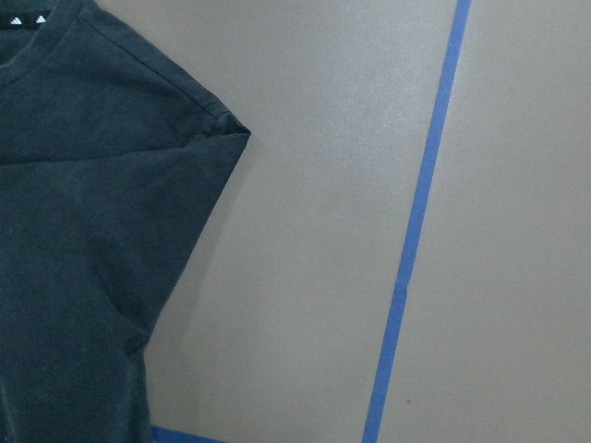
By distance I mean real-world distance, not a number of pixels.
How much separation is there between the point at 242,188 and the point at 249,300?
0.258 ft

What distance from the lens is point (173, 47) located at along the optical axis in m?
0.315

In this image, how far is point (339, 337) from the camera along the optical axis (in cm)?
29.4

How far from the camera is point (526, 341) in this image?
30.1cm

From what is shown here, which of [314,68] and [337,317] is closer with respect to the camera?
[337,317]

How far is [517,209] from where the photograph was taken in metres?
0.312

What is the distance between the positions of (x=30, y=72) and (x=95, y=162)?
0.081 meters

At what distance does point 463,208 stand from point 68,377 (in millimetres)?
291

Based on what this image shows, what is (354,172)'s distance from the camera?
309 mm

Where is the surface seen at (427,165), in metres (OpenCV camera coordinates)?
(0.095, -0.040, 0.313)

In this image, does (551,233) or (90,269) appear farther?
(551,233)

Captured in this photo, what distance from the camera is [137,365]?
28.0 cm

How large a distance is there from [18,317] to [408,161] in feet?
0.940

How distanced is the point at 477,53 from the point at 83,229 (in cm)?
31.6

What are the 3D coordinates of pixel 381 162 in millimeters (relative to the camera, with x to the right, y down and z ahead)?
(62, -42, 311)

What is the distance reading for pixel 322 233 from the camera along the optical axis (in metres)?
0.302

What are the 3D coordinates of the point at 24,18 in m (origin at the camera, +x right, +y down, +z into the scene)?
(-0.199, -0.147, 0.310)

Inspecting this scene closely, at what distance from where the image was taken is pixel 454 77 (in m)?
0.322

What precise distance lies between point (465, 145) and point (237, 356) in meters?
0.223

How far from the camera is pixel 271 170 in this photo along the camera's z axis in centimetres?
30.7
